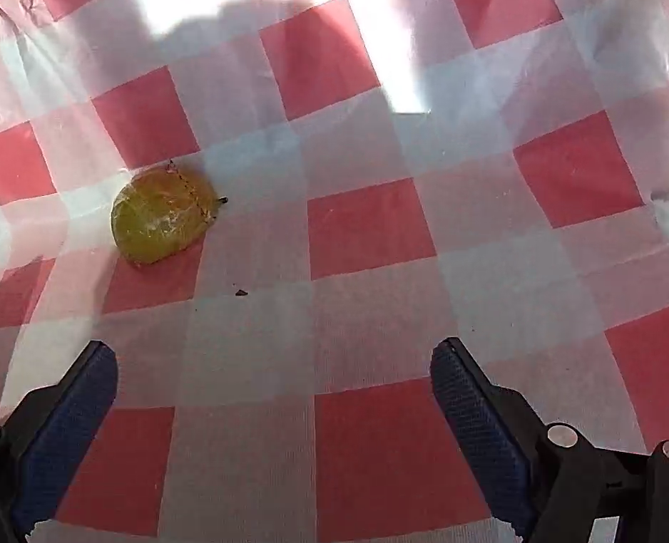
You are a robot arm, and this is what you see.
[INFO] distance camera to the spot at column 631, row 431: 12.1 centimetres.
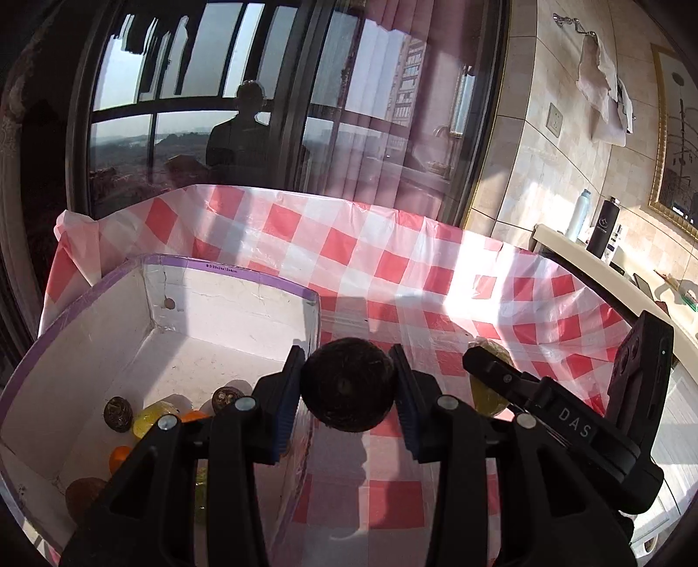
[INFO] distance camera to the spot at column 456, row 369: 38.9 centimetres.
